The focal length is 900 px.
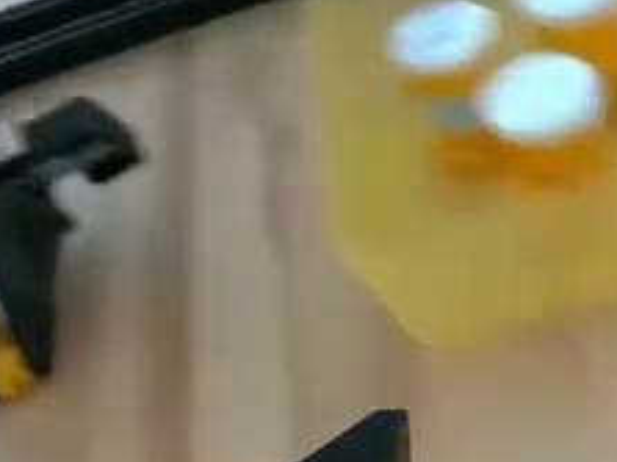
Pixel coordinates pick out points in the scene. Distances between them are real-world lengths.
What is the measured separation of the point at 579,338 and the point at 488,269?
49mm

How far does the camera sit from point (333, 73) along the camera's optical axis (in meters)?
0.399

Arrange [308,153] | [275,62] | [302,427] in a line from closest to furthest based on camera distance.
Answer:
[302,427] < [308,153] < [275,62]

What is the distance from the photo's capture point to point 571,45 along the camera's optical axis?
37.2 cm

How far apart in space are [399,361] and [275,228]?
113mm

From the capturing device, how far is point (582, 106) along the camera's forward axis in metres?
0.318

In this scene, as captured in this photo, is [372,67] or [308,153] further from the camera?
[308,153]

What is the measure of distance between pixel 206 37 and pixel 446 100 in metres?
0.256

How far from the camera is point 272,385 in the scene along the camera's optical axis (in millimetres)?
375

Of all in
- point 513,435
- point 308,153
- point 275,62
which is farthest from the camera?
point 275,62

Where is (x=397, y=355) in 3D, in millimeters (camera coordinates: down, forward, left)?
(50, 360, -37)

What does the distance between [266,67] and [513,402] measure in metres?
0.290

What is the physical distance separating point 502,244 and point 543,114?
0.172 ft

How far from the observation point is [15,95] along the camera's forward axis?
629 mm

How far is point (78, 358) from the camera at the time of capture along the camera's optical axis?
43.2 cm

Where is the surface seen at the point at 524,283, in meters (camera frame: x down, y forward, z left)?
(0.020, 0.328, -0.081)

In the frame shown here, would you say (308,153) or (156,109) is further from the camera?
(156,109)

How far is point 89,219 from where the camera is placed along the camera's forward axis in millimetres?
504

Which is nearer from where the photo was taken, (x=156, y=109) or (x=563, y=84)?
(x=563, y=84)

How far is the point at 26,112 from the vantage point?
23.96 inches

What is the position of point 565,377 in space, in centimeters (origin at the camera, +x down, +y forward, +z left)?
(5.5, 32.1, -9.6)

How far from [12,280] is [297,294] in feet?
0.403

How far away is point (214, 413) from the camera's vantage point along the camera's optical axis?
37.7 centimetres
